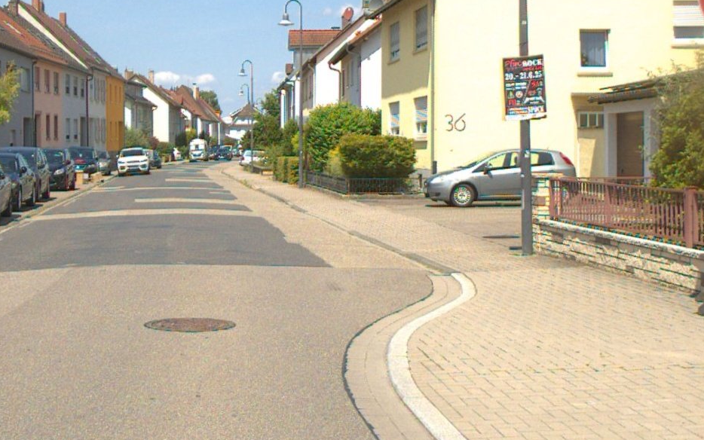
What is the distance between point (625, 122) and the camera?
102ft

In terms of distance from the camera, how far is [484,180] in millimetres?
32282

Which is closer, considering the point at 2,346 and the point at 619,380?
the point at 619,380

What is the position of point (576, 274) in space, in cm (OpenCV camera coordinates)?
(268, 62, 1506)

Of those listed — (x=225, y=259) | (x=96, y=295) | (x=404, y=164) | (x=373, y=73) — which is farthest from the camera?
(x=373, y=73)

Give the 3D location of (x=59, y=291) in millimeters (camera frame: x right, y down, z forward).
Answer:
(-3286, 779, 13534)

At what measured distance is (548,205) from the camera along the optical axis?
58.1ft

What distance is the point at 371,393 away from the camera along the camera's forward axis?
8098 mm

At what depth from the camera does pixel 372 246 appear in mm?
20704

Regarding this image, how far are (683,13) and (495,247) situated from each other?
73.0 ft

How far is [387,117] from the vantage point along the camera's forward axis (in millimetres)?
47008

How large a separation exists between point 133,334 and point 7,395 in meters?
2.51

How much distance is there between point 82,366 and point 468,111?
99.5ft

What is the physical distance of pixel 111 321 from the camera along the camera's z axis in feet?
36.3

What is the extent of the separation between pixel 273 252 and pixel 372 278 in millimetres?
3728

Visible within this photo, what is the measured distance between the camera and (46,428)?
276 inches

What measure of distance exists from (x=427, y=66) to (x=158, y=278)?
26.0 metres

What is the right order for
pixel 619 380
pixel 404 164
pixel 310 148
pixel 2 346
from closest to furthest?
pixel 619 380
pixel 2 346
pixel 404 164
pixel 310 148

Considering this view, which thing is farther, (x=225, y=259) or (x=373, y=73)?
(x=373, y=73)

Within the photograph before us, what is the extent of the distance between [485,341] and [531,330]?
699 millimetres

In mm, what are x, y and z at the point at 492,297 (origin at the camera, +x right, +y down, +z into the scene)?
(1456, 773, 13029)

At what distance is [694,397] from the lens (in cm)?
784

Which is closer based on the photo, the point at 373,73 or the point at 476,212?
the point at 476,212
